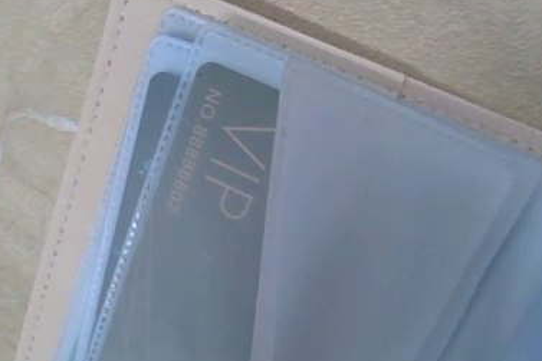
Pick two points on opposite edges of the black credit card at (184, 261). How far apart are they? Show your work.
Real size: about 2.7 cm
Endpoints: (133, 246), (257, 284)
Size in the image = sqrt((257 - 133)^2 + (284 - 246)^2) = 130 px
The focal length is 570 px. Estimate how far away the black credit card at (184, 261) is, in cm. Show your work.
Distance from the camera = focal length * real size / size in the image = 570 * 2.7 / 130 = 11.8 cm
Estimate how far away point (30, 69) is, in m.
0.130
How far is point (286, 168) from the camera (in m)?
0.106
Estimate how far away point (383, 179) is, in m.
0.104
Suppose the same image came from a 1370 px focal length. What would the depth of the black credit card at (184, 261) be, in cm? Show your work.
Distance from the camera = focal length * real size / size in the image = 1370 * 2.7 / 130 = 28.5 cm
